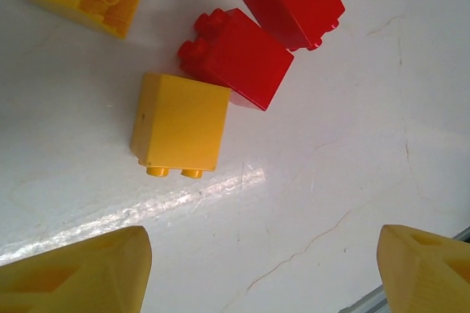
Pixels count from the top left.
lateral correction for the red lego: Left
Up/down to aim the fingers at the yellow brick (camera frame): Up
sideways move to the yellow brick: Left 3 cm
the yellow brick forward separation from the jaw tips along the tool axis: 5 cm
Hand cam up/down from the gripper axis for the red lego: Up
